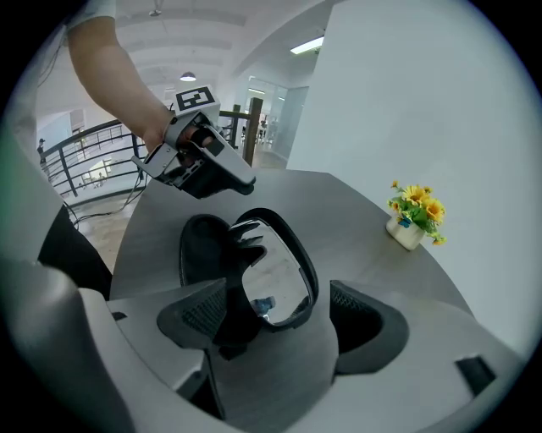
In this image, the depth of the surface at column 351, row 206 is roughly 40 cm.
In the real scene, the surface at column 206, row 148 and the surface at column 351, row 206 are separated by 44 cm, point to point.
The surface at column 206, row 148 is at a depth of 15 cm.
